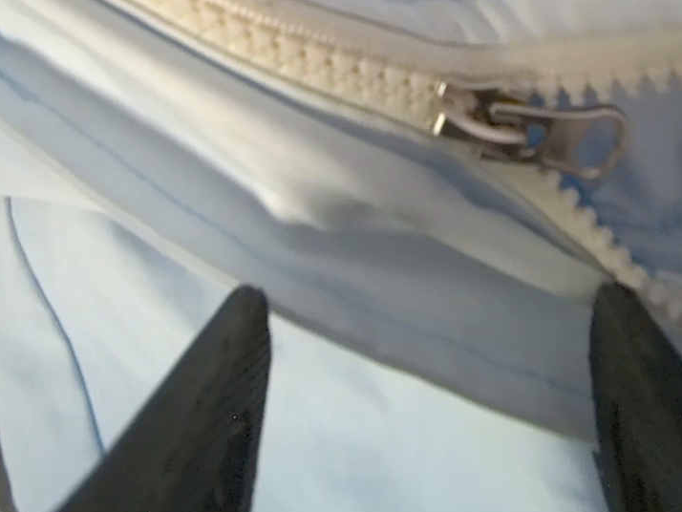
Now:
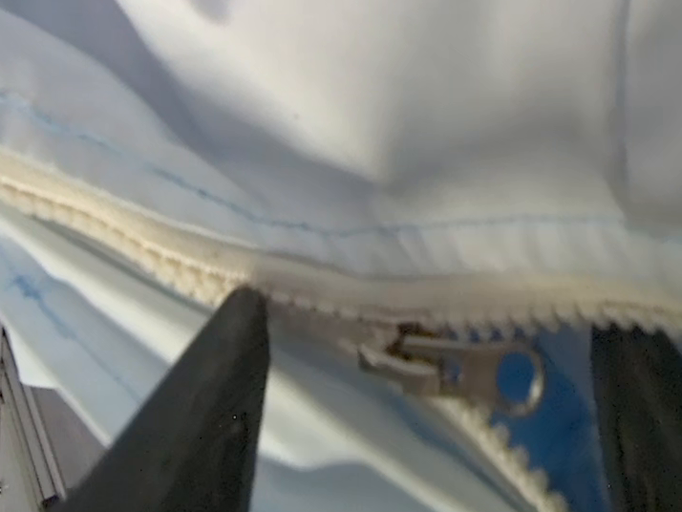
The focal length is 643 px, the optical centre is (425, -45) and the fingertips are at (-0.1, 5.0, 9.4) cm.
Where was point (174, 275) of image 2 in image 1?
[211, 22]
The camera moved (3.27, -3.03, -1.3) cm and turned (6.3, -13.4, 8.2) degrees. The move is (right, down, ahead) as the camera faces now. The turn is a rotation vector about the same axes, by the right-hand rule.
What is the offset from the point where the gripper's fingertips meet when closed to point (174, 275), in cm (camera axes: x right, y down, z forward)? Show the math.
In image 1: (211, 22)
Lens distortion: small
Corrected for the turn = (211, 22) rotated by (-6.3, 13.4, -8.2) degrees = (382, 109)
Parallax in x = 382 - 174 = 208 px
Pixels from centre = 382 - 425 = -43 px
Depth = (focal length * move right - pixels from centre * move ahead) / parallax = (643 * 3.27 - (-43) * (-1.3)) / 208 = (2102.61 - 55.9) / 208 = 2046.71 / 208 = 9.8 cm
Right of the camera: about -3.9 cm
Down from the camera: about 4.6 cm
Offset = (right, down, depth) - fingertips = (-3.9, 4.6, 9.8) - (-0.1, 5.0, 9.4) = (-3.8, -0.4, 0.4) cm
Between the fingers? maybe
